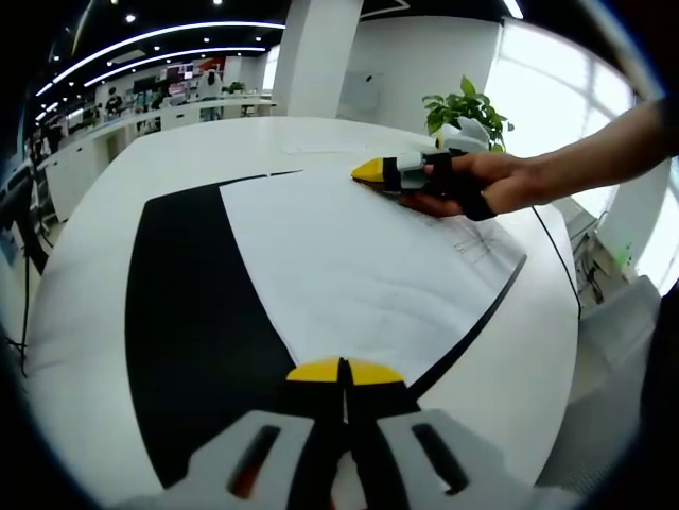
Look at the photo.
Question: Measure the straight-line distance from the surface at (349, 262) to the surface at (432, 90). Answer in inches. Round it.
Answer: 115 in.

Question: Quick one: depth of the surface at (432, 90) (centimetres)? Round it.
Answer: 201 cm.

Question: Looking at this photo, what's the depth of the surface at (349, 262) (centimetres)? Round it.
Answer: 19 cm.

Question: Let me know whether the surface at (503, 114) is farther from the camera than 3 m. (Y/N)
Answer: N.

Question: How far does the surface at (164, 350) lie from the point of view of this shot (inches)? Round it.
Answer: 4 in.

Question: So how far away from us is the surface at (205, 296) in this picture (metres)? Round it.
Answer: 0.14 m.

